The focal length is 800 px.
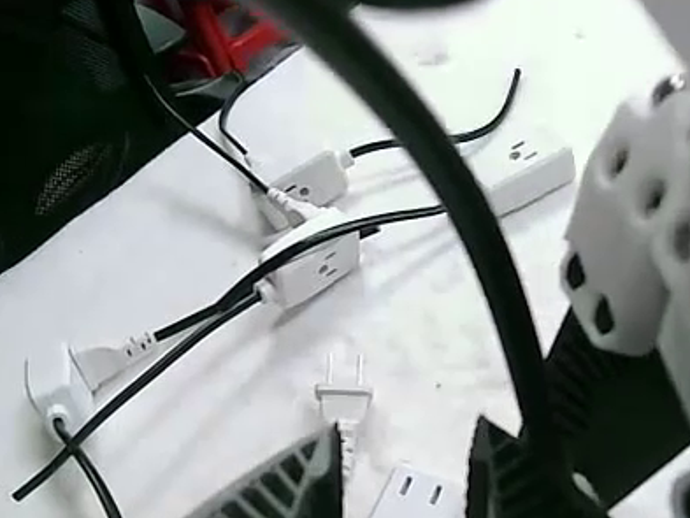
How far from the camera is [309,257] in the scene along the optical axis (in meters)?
0.352

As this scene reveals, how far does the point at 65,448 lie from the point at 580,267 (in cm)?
24.6

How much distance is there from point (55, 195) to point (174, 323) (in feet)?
1.330

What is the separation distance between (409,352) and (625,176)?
20.2 cm

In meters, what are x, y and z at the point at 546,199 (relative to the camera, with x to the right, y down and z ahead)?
(0.087, -0.026, 0.344)

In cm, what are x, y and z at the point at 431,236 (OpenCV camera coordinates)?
(3.8, -1.0, 35.0)

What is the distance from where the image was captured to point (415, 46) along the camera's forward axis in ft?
1.462

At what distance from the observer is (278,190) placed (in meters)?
0.382

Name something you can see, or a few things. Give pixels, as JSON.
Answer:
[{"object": "thick black cable", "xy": [424, 139]}]

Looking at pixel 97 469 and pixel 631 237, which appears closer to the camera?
pixel 631 237

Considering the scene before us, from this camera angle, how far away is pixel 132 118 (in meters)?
0.751

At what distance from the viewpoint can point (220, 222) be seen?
39.8 centimetres

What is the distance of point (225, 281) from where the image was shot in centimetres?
36.9

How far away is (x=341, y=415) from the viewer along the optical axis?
11.98 inches

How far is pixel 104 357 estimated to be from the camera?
360mm

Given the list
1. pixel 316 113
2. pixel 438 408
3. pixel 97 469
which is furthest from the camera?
pixel 316 113

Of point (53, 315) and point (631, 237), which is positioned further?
point (53, 315)

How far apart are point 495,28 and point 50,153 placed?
42.3 centimetres
